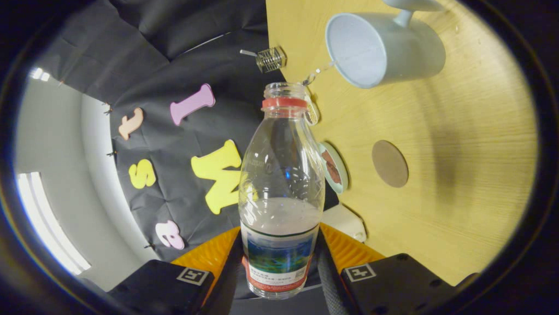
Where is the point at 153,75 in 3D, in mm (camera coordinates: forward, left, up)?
(869, 861, 644)

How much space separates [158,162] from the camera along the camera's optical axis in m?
0.896

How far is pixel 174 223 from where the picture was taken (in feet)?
2.963

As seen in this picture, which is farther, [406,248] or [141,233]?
[141,233]

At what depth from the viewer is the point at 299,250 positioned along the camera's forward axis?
10.1 centimetres

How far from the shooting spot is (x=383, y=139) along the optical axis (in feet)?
1.044

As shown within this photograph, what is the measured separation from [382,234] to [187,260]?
0.586m

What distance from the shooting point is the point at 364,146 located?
0.403 m

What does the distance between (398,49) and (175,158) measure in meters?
1.049

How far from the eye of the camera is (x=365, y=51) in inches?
4.57

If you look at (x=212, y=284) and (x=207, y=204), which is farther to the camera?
(x=207, y=204)

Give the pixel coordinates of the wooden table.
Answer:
(468, 170)

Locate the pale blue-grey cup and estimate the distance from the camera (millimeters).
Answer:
(386, 47), 91 millimeters

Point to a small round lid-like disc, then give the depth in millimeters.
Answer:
(335, 168), 588 millimeters

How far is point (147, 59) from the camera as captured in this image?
74.3 centimetres

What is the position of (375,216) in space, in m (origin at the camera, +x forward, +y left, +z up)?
(0.481, -0.305, -0.216)

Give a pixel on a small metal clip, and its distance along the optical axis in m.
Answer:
[271,59], 0.572 m

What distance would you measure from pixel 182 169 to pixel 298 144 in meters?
0.958

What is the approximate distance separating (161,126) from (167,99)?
19.5 centimetres

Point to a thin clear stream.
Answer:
(323, 69)

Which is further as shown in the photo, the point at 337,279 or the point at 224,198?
the point at 224,198

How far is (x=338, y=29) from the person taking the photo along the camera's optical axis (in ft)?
0.397

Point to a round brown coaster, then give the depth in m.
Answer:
(389, 164), 0.325 m
